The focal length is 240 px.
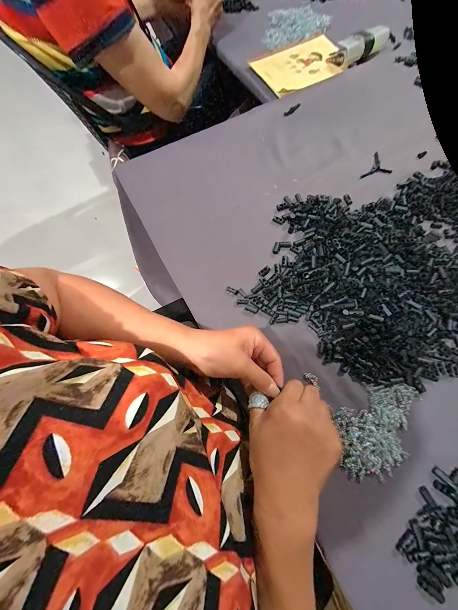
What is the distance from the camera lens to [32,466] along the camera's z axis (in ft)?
0.448

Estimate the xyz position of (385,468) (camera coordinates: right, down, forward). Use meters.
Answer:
(0.193, 0.201, 0.292)

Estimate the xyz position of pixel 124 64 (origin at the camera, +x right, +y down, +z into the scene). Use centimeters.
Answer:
(-19.5, -44.9, 44.2)

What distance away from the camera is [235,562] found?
0.179 m

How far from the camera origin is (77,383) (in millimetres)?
171

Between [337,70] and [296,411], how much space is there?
74.5 centimetres

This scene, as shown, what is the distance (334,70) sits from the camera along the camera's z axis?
1.807 ft

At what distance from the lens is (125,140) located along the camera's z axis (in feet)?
2.070

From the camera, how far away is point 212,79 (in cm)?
60.8

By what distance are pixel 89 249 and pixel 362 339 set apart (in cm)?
132.9

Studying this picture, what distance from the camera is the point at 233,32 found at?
631mm

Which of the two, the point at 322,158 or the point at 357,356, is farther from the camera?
the point at 322,158

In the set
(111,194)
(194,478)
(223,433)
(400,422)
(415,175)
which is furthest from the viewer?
(111,194)

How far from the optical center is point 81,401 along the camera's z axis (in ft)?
0.552

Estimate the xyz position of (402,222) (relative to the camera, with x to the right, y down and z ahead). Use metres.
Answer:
(0.285, -0.136, 0.388)

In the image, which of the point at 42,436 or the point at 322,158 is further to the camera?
the point at 322,158

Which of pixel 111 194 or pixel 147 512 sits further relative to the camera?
pixel 111 194

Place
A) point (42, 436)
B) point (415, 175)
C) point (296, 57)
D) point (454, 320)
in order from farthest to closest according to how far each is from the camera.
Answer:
point (296, 57) → point (415, 175) → point (454, 320) → point (42, 436)

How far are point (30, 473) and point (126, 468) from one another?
2.16 inches

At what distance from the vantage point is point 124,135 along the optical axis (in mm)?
619

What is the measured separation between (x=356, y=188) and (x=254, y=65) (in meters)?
0.414

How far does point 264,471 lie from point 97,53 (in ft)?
2.282

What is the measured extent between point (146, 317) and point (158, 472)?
0.548 ft
